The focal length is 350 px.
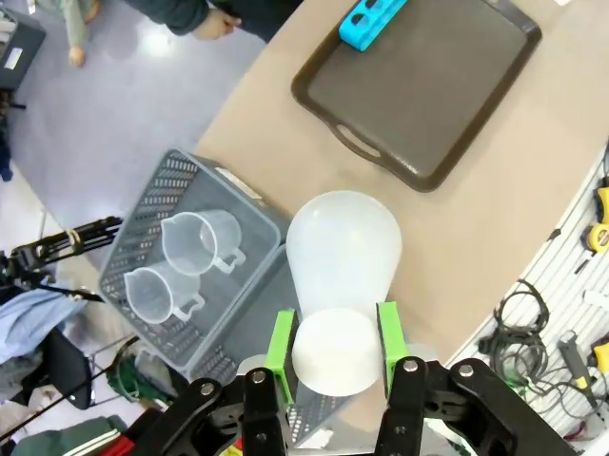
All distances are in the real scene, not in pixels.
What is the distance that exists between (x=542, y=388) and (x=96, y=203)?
2154 mm

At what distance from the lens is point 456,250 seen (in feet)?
1.771

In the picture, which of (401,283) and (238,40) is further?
(238,40)

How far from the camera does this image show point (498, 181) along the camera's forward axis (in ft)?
1.675

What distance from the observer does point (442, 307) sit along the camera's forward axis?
55.7cm

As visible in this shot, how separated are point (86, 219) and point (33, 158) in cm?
72.4

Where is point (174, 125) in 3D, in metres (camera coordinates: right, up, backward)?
(-0.656, 0.533, -1.575)

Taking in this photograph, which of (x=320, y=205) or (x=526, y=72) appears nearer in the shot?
(x=320, y=205)

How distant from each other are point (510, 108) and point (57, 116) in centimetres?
236.9

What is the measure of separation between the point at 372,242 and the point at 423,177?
1.232 feet

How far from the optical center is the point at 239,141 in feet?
1.909

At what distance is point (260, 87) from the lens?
562 millimetres

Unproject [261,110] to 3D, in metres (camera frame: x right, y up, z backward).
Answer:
(-0.079, 0.211, -0.567)

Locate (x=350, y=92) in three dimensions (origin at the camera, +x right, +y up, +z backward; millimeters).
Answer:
(72, 231, -533)

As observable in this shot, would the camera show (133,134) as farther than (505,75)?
Yes

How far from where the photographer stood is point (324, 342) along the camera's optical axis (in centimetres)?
12.3

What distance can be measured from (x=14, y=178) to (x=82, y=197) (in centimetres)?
82.7

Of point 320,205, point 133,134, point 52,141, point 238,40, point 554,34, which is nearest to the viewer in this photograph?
point 320,205

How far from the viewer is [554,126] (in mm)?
475

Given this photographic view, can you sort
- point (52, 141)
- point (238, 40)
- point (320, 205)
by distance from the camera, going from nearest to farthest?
point (320, 205) < point (238, 40) < point (52, 141)

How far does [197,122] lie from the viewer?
155.1 centimetres

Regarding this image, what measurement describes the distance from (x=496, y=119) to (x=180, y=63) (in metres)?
1.559

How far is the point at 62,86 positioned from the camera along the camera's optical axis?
1689mm
